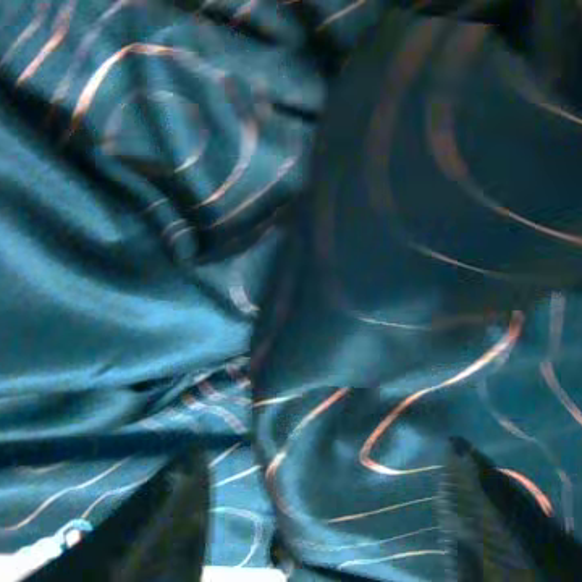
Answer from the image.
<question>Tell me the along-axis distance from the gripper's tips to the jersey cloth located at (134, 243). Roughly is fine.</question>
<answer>around 0.09 m</answer>
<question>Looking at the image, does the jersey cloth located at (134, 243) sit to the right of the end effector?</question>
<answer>no</answer>
